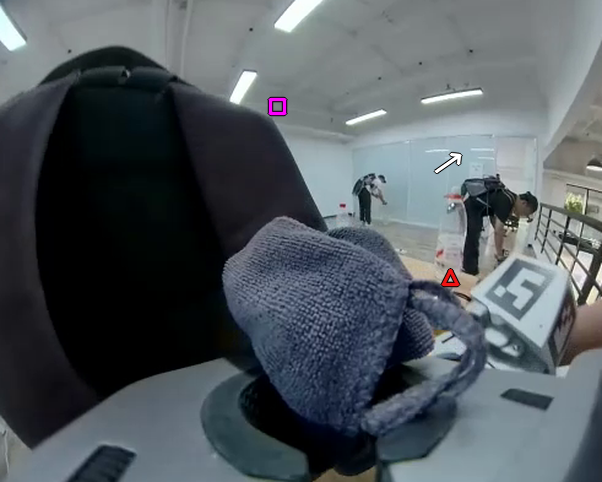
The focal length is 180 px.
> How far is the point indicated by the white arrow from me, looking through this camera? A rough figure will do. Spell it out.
three hundred thirty-one centimetres
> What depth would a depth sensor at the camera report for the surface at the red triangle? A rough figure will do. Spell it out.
forty-nine centimetres
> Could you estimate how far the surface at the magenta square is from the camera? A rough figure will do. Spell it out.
four hundred twenty-one centimetres
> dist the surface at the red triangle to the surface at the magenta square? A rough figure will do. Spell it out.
five hundred twenty-eight centimetres
